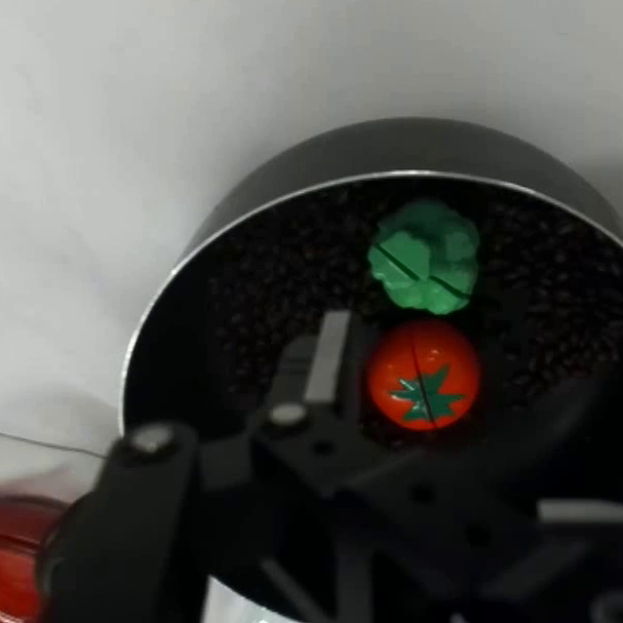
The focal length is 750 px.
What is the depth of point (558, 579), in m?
0.076
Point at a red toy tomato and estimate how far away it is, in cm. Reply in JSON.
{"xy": [423, 370], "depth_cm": 37.5}
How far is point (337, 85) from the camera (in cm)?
35.8
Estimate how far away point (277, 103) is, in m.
0.361
